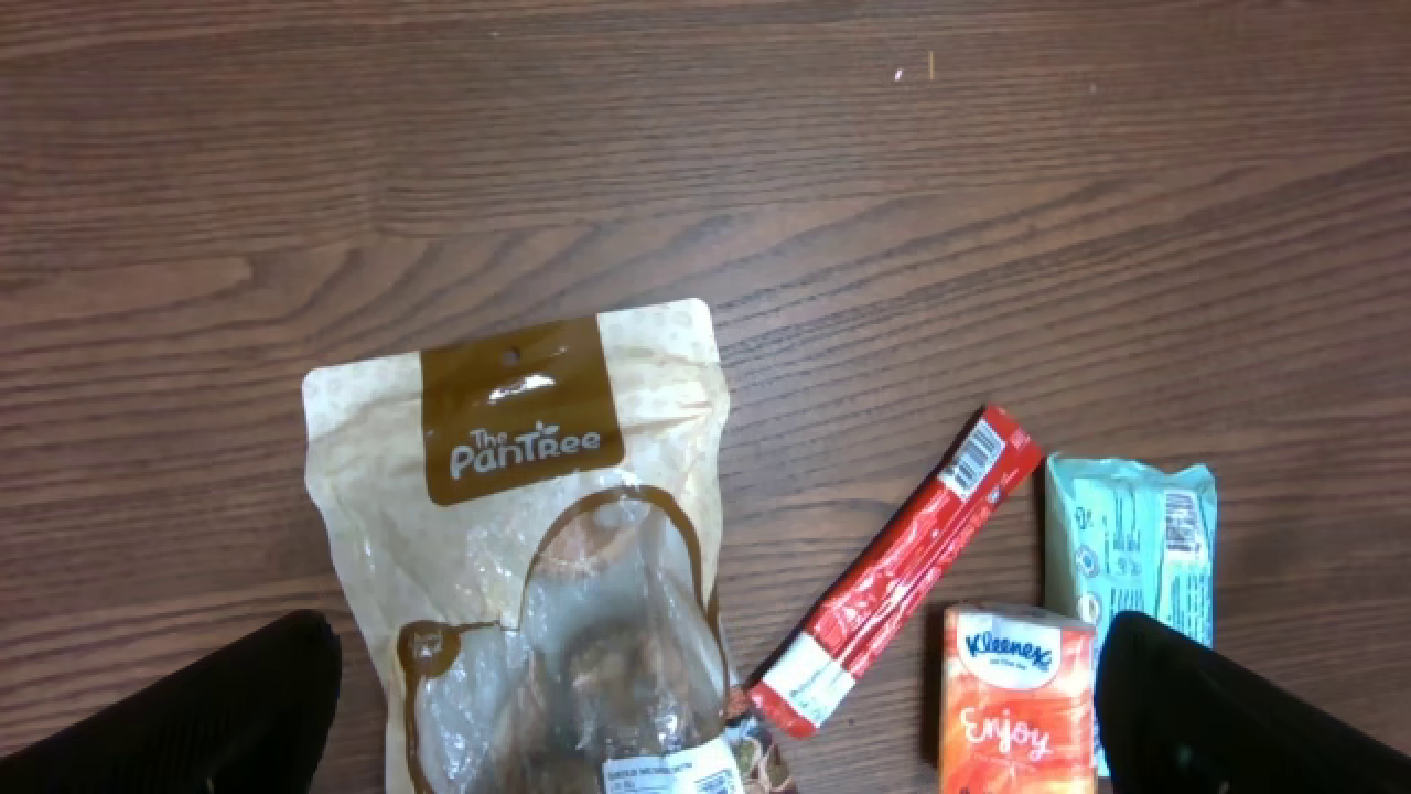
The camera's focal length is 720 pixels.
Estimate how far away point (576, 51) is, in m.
0.297
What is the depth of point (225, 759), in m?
0.069
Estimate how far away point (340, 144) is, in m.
0.280
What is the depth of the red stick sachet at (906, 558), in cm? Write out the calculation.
Physical size ≈ 15.7 cm
Edge pixels: (773, 719), (1018, 426)
Size in pixels = √((1018 - 773)² + (719 - 426)²) = 382 px
Depth = focal length · physical size / size in pixels = 720 · 15.7 / 382 = 29.6 cm
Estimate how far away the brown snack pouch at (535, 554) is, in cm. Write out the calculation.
Physical size ≈ 14.1 cm
Edge pixels: (335, 563), (718, 546)
Size in pixels = √((718 - 335)² + (563 - 546)²) = 383 px
Depth = focal length · physical size / size in pixels = 720 · 14.1 / 383 = 26.5 cm
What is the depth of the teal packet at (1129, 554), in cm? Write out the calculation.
Physical size ≈ 7.2 cm
Edge pixels: (1045, 552), (1212, 556)
Size in pixels = √((1212 - 1045)² + (556 - 552)²) = 167 px
Depth = focal length · physical size / size in pixels = 720 · 7.2 / 167 = 31.0 cm
